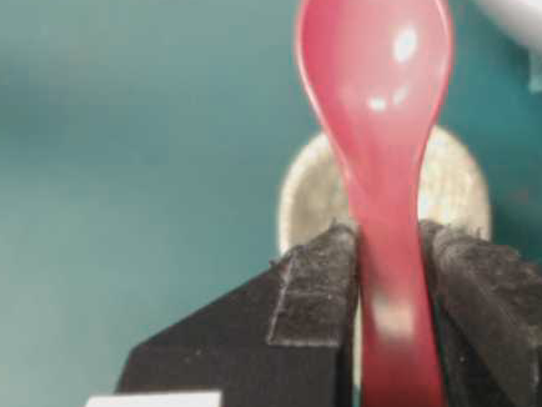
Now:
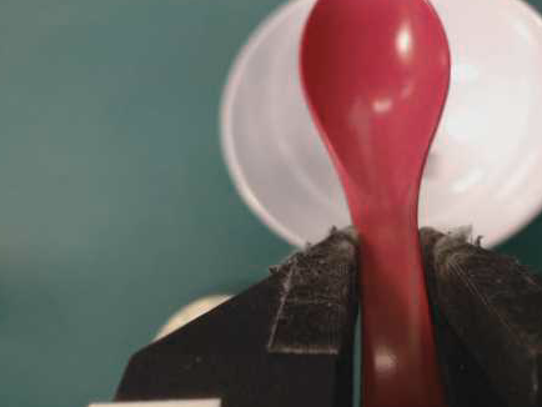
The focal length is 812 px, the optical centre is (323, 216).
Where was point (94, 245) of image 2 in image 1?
[215, 80]
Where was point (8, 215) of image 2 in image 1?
[107, 39]
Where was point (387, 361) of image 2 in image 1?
moved
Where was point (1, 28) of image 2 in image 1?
out of view
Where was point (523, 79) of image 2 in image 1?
out of view
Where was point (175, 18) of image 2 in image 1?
out of view
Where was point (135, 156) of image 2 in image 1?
out of view
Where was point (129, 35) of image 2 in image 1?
out of view
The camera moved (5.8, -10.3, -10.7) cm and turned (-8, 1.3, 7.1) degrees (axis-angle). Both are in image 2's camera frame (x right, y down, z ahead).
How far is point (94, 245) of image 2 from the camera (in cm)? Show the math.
In image 1: (215, 80)
Lens distortion: small
Corrected for the turn = (215, 80) rotated by (8, -1.3, -7.1) degrees = (169, -24)
Shift in y = -24 − 245 = -269 px
Pixels from centre = -24 − 216 = -240 px
Depth = (focal length × move down − pixels from centre × move ahead) ÷ shift = (812 × (-10.3) − (-240) × (-10.7)) ÷ (-269) = (-8363.6 − 2568) ÷ (-269) = -10931.6 ÷ (-269) = 40.6 cm
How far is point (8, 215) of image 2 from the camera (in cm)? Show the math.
In image 1: (107, 39)
Lens distortion: small
Corrected for the turn = (107, 39) rotated by (8, -1.3, -7.1) degrees = (50, -55)
Shift in y = -55 − 215 = -270 px
Pixels from centre = -55 − 216 = -271 px
Depth = (focal length × move down − pixels from centre × move ahead) ÷ shift = (812 × (-10.3) − (-271) × (-10.7)) ÷ (-270) = (-8363.6 − 2899.7) ÷ (-270) = -11263.3 ÷ (-270) = 41.7 cm
